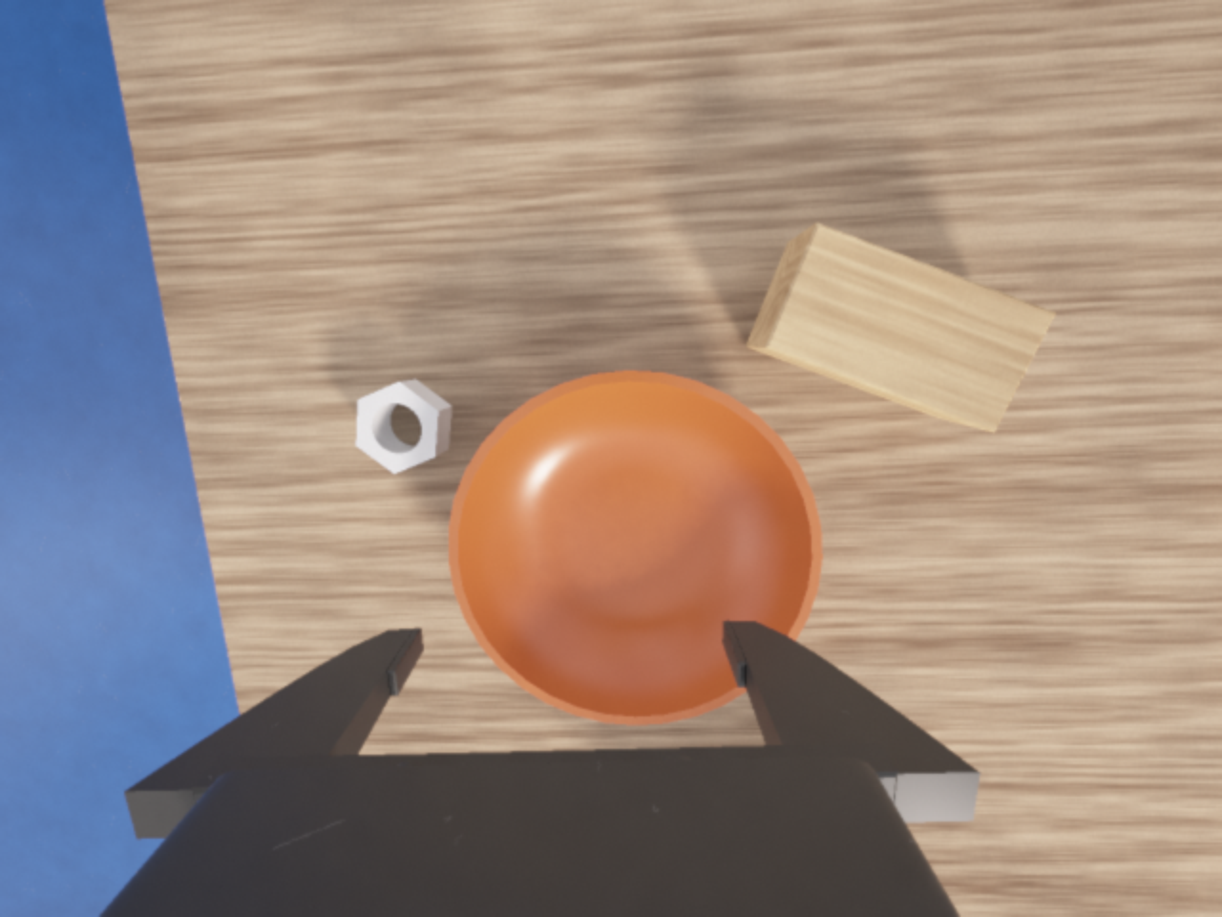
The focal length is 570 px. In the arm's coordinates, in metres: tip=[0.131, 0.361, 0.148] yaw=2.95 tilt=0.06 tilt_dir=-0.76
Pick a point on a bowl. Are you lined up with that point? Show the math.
Bowl: pixel (631, 545)
Where the gripper would land: (597, 529)
Gap right in the picture ≈ 0.011 m
Gap up in the picture ≈ -0.006 m
Picture right, in the arm's axes = (cos(yaw), sin(yaw)) = (cos(2.95), sin(2.95)) = (-0.982, 0.190)
Picture up, in the arm's axes = (-sin(yaw), cos(yaw)) = (-0.190, -0.982)
Move = gap right × picture right + gap up × picture up = 0.011 × (-0.982, 0.190) + (-0.006) × (-0.190, -0.982) = (-0.010, 0.008) m
Goal = tip + move = (0.131, 0.361) + (-0.010, 0.008) = (0.121, 0.369) m
Length of the move = √((-0.010)² + 0.008²) = 0.013 m
Lined up (within 0.02 m)? 0.013 < 0.02, so yes
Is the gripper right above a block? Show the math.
Block: pixel (898, 327)
Where the gripper would land: (597, 529)
Gap right in the picture ≈ 0.083 m
Gap up in the picture ≈ 0.064 m
Picture right, in the arm's axes = (cos(yaw), sin(yaw)) = (cos(2.95), sin(2.95)) = (-0.982, 0.190)
Picture up, in the arm's axes = (-sin(yaw), cos(yaw)) = (-0.190, -0.982)
Move = gap right × picture right + gap up × picture up = 0.083 × (-0.982, 0.190) + 0.064 × (-0.190, -0.982) = (-0.094, -0.047) m
Goal = tip + move = (0.131, 0.361) + (-0.094, -0.047) = (0.037, 0.314) m
Length of the move = √((-0.094)² + (-0.047)²) = 0.105 m
Lined up (within 0.02 m)? 0.105 ≥ 0.02, so no
